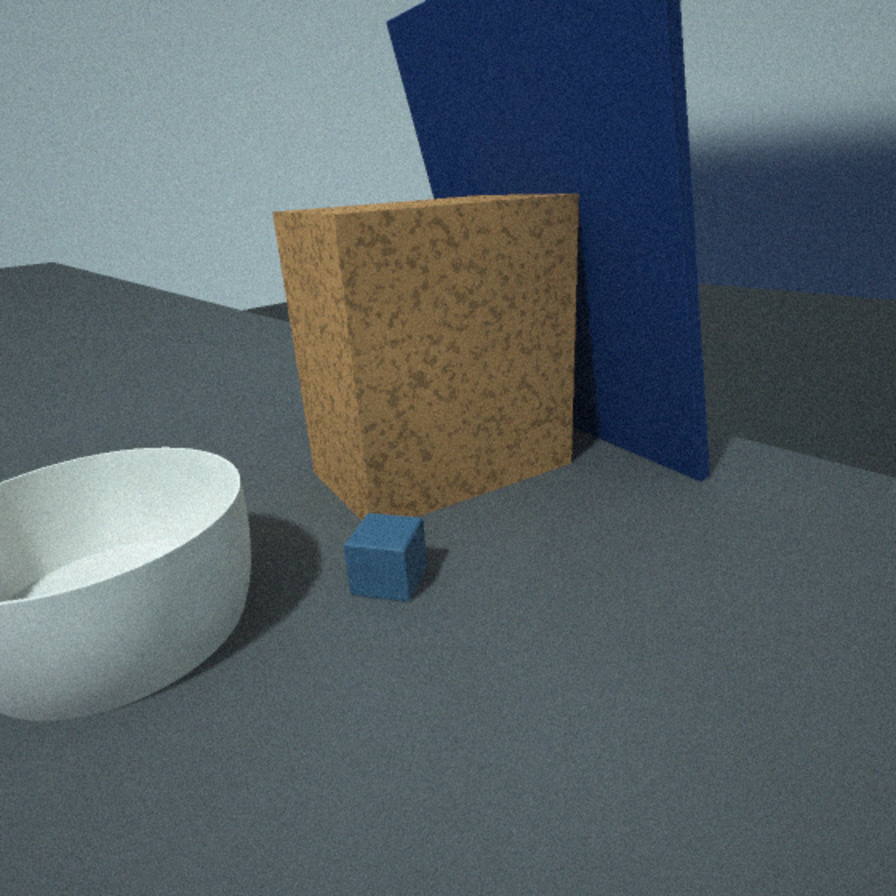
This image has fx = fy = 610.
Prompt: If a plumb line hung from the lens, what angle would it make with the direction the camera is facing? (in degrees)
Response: 66 deg

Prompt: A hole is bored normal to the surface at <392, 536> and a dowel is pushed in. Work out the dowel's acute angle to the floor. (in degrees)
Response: 90 deg

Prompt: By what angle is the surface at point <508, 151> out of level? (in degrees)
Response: 76 deg

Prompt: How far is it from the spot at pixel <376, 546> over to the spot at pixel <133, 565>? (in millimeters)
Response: 91 mm

